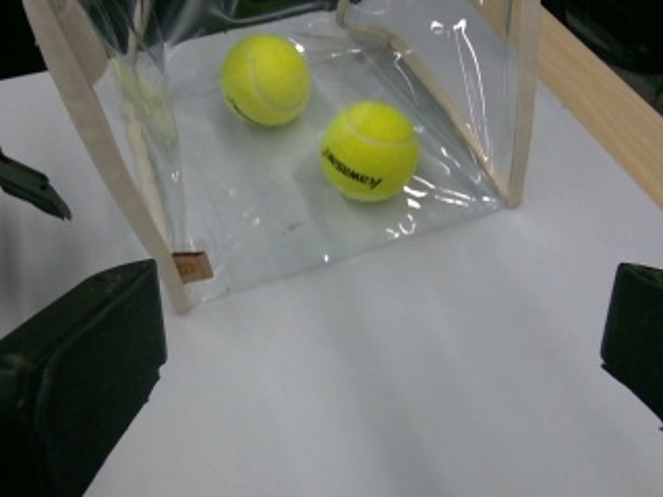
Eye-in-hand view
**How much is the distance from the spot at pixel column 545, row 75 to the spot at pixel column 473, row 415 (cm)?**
Looks like 34.2 cm.

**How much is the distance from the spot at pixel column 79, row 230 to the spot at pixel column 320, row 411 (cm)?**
Looks like 20.7 cm.

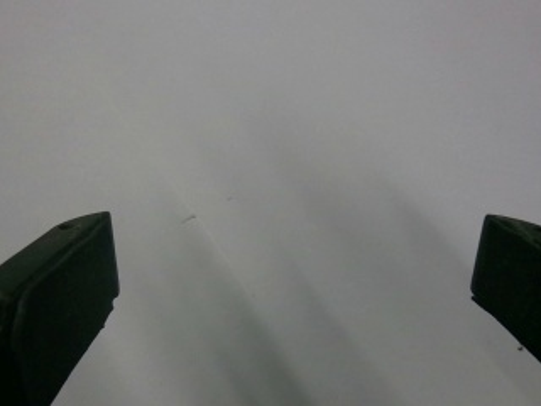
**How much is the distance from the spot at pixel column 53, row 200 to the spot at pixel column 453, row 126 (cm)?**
Looks like 19.0 cm.

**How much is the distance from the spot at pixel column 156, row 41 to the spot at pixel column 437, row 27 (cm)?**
Looks like 15.6 cm.

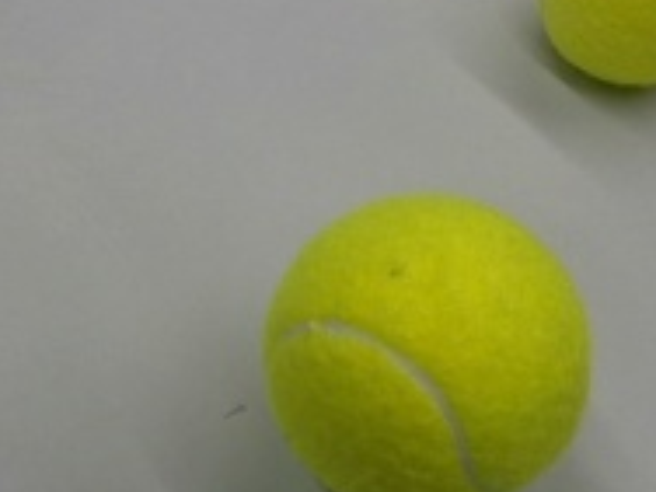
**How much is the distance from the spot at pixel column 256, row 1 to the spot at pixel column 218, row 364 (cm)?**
Looks like 14.2 cm.

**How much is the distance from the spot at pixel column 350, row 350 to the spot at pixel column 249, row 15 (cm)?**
Looks like 16.8 cm.

